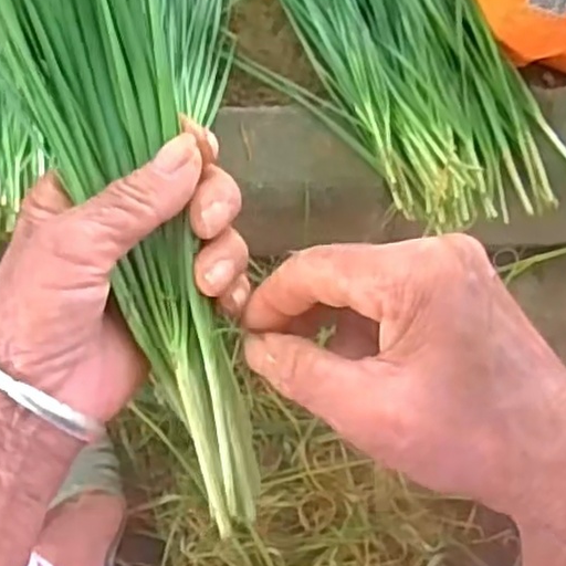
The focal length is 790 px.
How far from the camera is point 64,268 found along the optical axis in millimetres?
255

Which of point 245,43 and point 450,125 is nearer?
point 450,125

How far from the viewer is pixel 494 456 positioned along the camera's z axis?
22.9 cm

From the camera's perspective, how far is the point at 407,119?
2.183 ft

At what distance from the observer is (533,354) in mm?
239

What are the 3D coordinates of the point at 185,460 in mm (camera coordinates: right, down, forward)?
(-89, 162, 715)

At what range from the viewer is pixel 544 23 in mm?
666

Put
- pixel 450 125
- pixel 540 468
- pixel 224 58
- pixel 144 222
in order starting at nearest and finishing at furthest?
pixel 540 468 < pixel 144 222 < pixel 450 125 < pixel 224 58

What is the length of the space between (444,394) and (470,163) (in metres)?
0.46

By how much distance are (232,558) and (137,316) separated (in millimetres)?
466

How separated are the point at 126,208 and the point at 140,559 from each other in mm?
525

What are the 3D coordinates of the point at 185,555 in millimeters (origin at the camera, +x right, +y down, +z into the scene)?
(-87, 242, 695)

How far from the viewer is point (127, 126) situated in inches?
11.24

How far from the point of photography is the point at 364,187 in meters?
0.69

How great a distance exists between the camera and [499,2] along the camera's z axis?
67.7 centimetres

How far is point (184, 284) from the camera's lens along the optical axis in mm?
281

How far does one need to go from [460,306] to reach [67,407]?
13.2 centimetres

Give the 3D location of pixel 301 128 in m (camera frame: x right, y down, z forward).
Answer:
(0.016, -0.133, 0.698)

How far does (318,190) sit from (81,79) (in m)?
0.41

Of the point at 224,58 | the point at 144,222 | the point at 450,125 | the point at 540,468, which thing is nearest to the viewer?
the point at 540,468

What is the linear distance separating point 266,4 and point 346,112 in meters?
0.16

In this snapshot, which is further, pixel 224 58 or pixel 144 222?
pixel 224 58
